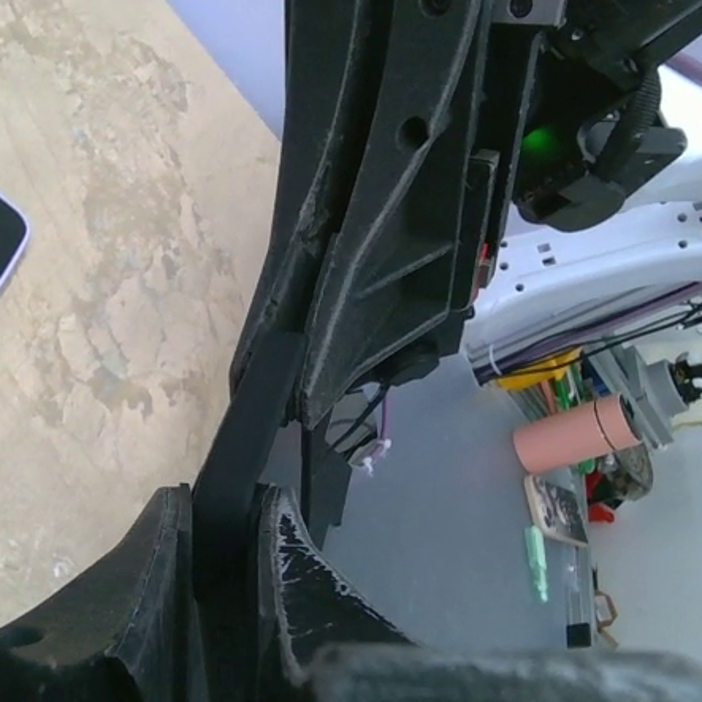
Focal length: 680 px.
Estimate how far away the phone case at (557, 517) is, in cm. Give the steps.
Real size ≈ 7.8 cm
Edge pixels: (546, 481), (565, 543)
Size in pixels = sqrt((565 - 546)^2 + (543 - 481)^2) = 65 px
Depth = focal length * real size / size in pixels = 680 * 7.8 / 65 = 81.6 cm
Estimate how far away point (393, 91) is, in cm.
17.7
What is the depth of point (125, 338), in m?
0.45
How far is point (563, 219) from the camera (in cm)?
31.0
